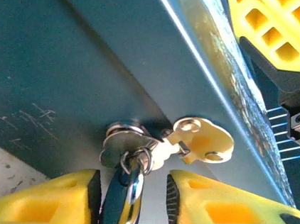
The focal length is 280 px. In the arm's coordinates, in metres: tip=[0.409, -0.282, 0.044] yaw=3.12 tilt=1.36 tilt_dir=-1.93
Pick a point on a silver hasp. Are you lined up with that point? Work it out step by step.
Silver hasp: at (122, 138)
Where the gripper would land, going straight down: (132, 184)
Offset right in the image ≈ -0.022 m
Offset up in the image ≈ 0.004 m
Image right, in the arm's axes = (cos(yaw), sin(yaw)) = (cos(3.12), sin(3.12)) = (-1.000, 0.022)
Image up, in the arm's axes = (-sin(yaw), cos(yaw)) = (-0.022, -1.000)
Move = offset right × image right + offset up × image up = -0.022 × (-1.000, 0.022) + 0.004 × (-0.022, -1.000) = (0.022, -0.004) m
Target = tip + move = (0.409, -0.282) + (0.022, -0.004) = (0.431, -0.286) m
Length of the move = √(0.022² + (-0.004)²) = 0.022 m
Lined up (within 0.02 m)? 0.022 ≥ 0.02, so no
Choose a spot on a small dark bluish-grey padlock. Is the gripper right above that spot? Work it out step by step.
Small dark bluish-grey padlock: at (113, 210)
Where the gripper would land, going straight down: (132, 184)
Offset right in the image ≈ -0.011 m
Offset up in the image ≈ -0.012 m
Image right, in the arm's axes = (cos(yaw), sin(yaw)) = (cos(3.12), sin(3.12)) = (-1.000, 0.022)
Image up, in the arm's axes = (-sin(yaw), cos(yaw)) = (-0.022, -1.000)
Move = offset right × image right + offset up × image up = -0.011 × (-1.000, 0.022) + (-0.012) × (-0.022, -1.000) = (0.011, 0.012) m
Target = tip + move = (0.409, -0.282) + (0.011, 0.012) = (0.420, -0.270) m
Length of the move = √(0.011² + 0.012²) = 0.016 m
Lined up (within 0.02 m)? 0.016 < 0.02, so yes
